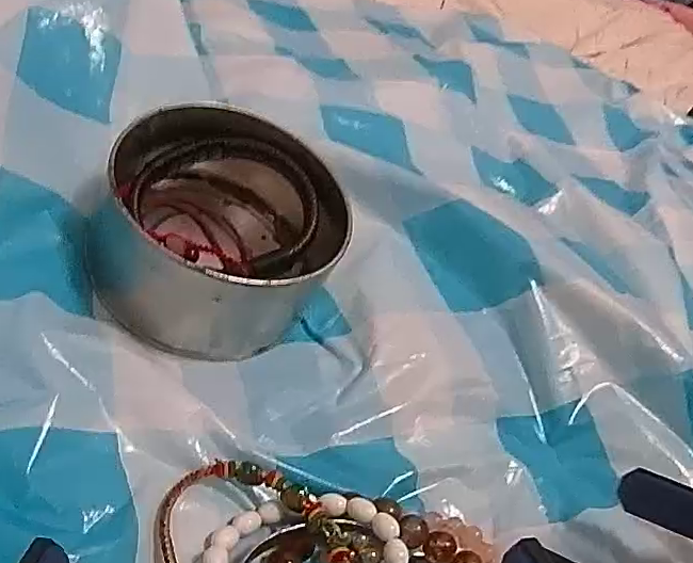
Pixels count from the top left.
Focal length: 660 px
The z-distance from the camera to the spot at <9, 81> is 9.8 inches.
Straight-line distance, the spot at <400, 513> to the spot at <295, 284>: 3.4 inches.
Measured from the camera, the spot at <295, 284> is 9.1 inches away.
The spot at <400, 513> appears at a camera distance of 8.4 inches.
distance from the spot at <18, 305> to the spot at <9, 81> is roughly 4.2 inches
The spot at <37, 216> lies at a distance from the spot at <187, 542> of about 5.4 inches.
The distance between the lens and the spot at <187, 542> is 7.3 inches.
